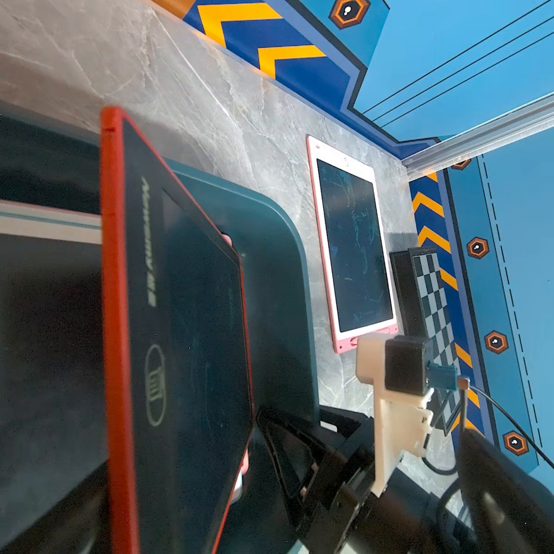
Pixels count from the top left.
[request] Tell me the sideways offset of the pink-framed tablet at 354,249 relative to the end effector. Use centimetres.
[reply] 7.2 to the right
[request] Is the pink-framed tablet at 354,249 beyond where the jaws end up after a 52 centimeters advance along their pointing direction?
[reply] no
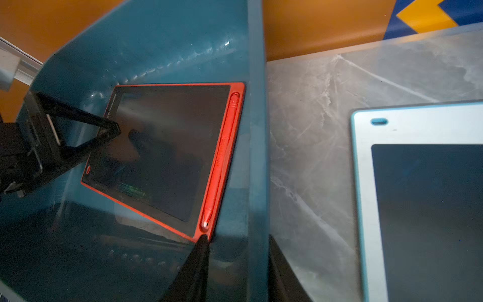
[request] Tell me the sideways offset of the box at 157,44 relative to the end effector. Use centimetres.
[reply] 9.3 to the left
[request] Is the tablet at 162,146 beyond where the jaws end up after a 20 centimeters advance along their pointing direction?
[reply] no
